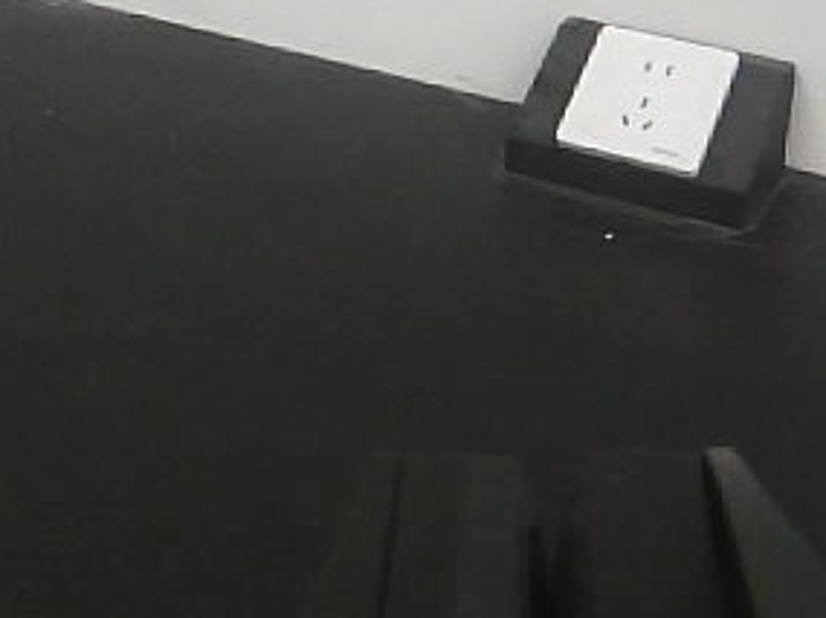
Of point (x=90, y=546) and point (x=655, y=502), point (x=655, y=502) is higher.
